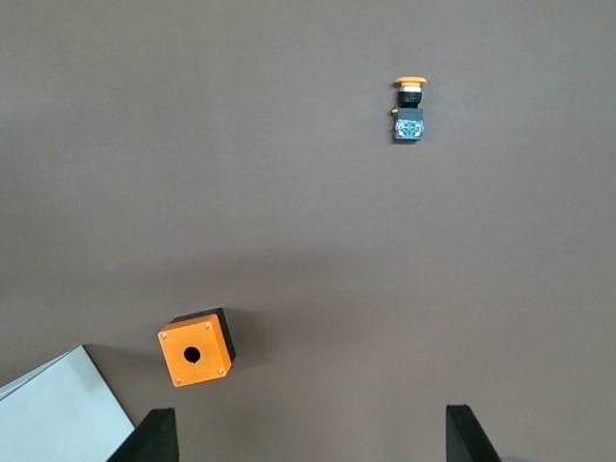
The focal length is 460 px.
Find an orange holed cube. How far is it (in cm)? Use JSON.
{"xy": [194, 341], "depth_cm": 59.0}
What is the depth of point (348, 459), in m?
0.689
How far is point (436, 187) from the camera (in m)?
0.620
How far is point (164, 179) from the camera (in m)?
0.619
